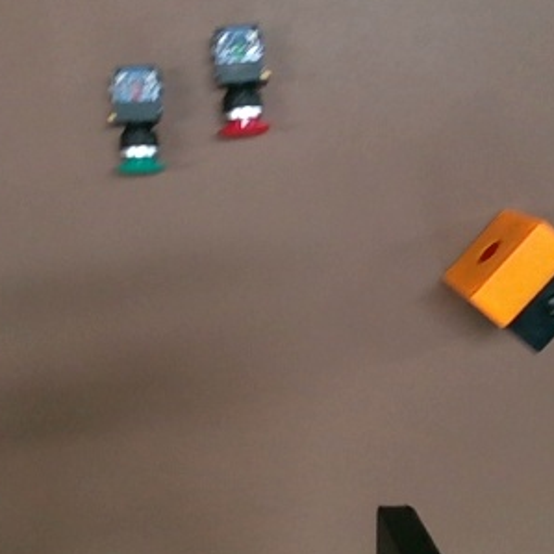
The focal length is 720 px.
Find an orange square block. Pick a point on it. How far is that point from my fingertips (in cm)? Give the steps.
Where the fingertips would meet: pixel (166, 517), depth ≈ 16.4 cm
Orange square block: pixel (519, 252), depth ≈ 49.3 cm
Forward = object depth − fingertip depth = 49.3 − 16.4 = 32.9 cm
Right of the fingertips ≈ 22.2 cm
Down from the fingertips ≈ -6.2 cm
Straight-line distance = √(forward² + right² + down²) = √(32.9² + 22.2² + (-6.2)²) = 40.2 cm
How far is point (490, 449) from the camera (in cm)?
59.9
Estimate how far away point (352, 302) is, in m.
0.579
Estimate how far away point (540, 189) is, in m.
0.555
